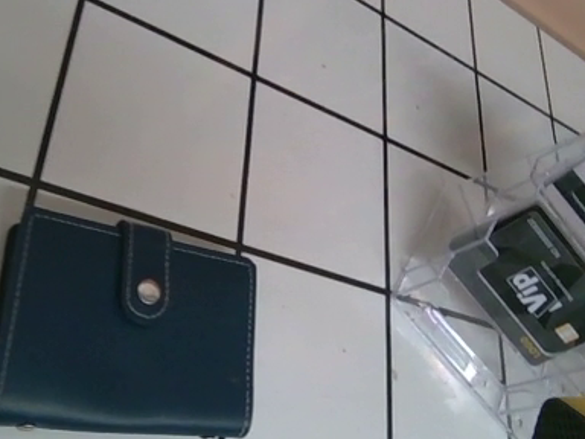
Question: What is the depth value of the card holder at column 116, row 345, in mm? Just the number.
Answer: 221

Question: What is the depth value of the black card at column 535, row 293, in mm? Just the number.
Answer: 363

Question: What is the depth value of pixel column 351, row 134, in mm? Just the number.
Answer: 365

Question: What is the depth value of pixel column 465, row 93, in mm? Just the number.
Answer: 459

Question: What is the depth value of pixel column 110, row 310, in mm? Just the number.
Answer: 223

Question: What is the depth value of pixel column 412, row 435, in mm? Just the number.
Answer: 324

Question: Which of the two, pixel column 111, row 112 or pixel column 3, row 352, is further from the camera?
Answer: pixel column 111, row 112

